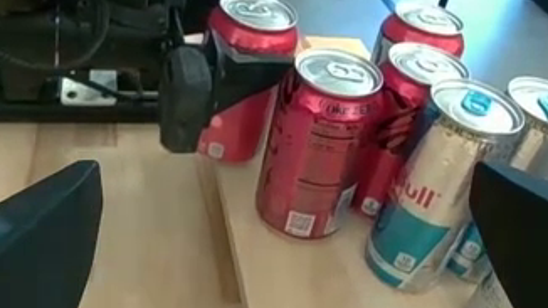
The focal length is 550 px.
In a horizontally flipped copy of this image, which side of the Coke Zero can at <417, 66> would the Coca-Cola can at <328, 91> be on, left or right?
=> right
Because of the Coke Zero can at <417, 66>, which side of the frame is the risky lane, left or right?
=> right
